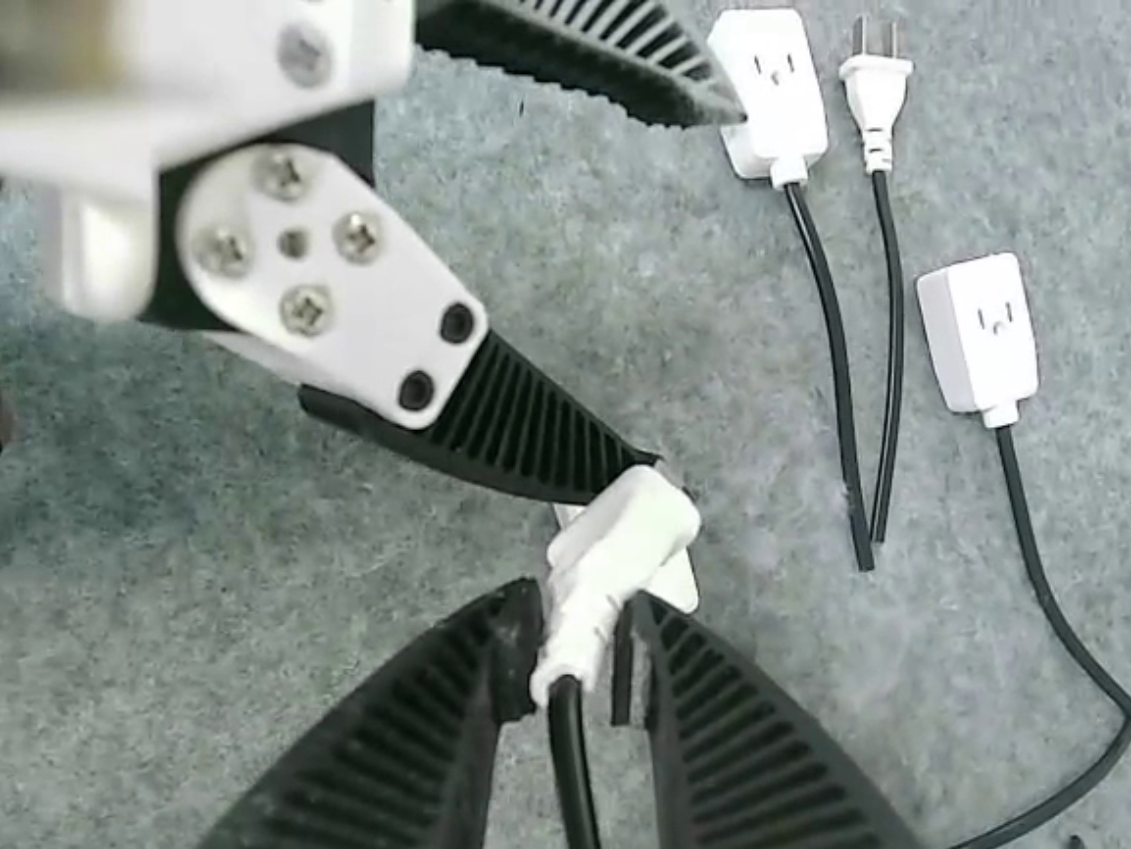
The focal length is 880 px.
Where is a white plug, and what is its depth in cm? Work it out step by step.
Pixel: (971, 302)
Opposite edges: (964, 263), (1001, 424)
Apparent size = √((1001 - 964)² + (424 - 263)²) = 165 px
Real size ≈ 5.4 cm
Depth = focal length × real size / apparent size = 880 × 5.4 / 165 = 28.8 cm
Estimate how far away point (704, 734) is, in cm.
10.2
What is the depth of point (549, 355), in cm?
26.7
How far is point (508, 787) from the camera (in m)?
0.248
